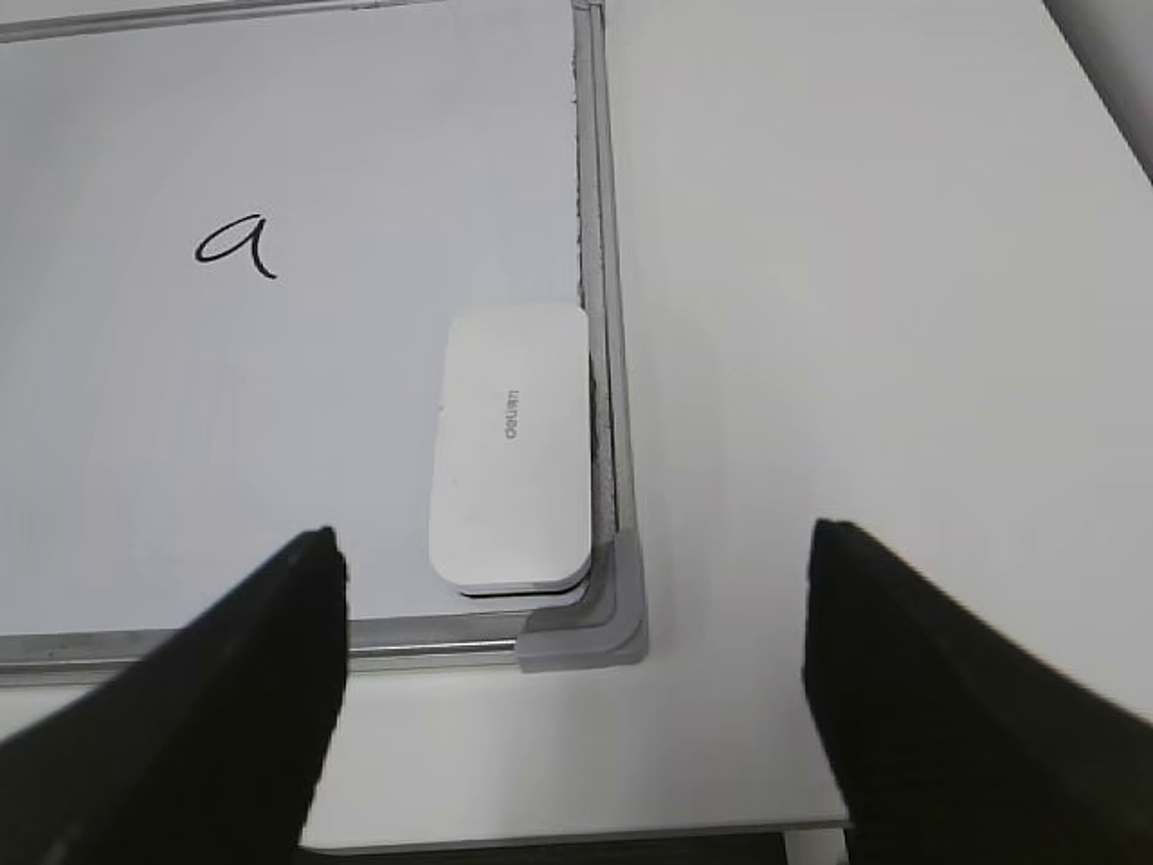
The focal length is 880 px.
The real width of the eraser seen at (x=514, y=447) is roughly 6.1 centimetres.
